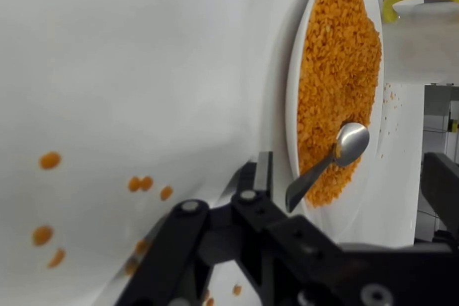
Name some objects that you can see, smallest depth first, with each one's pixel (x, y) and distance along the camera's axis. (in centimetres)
- orange lentil: [41, 235]; 8.1 cm
- orange lentil: [50, 160]; 8.2 cm
- orange lentil: [59, 254]; 8.6 cm
- orange lentil: [133, 184]; 10.3 cm
- orange lentil: [131, 266]; 10.6 cm
- orange lentil: [146, 182]; 10.8 cm
- orange lentil: [142, 246]; 10.8 cm
- metal spoon: [353, 138]; 24.9 cm

